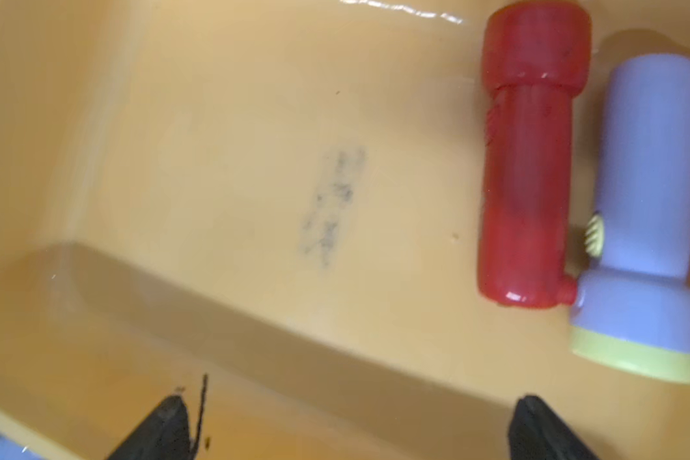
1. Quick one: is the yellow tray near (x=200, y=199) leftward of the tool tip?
yes
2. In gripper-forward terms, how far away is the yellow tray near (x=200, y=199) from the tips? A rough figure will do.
I'd say 0.16 m.
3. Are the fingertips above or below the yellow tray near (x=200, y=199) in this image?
The fingertips appear below the yellow tray near (x=200, y=199) in the image.
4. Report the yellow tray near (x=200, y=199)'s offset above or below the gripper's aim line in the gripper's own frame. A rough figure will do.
Move 0.04 m down.
